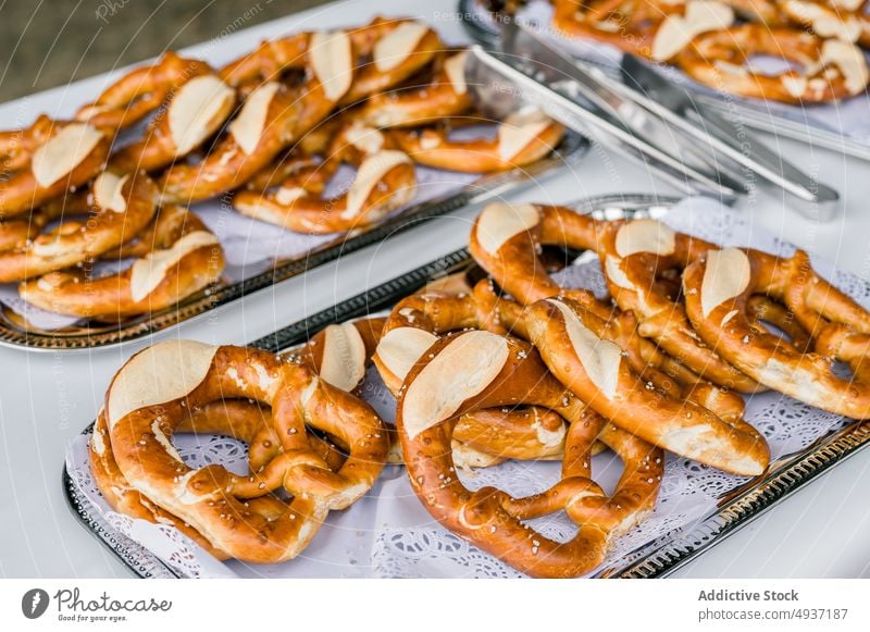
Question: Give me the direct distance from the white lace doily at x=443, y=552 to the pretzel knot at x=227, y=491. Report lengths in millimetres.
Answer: 90 mm

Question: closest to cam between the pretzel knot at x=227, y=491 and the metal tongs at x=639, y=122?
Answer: The pretzel knot

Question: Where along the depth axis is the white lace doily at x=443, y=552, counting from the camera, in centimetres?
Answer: 56.1 cm

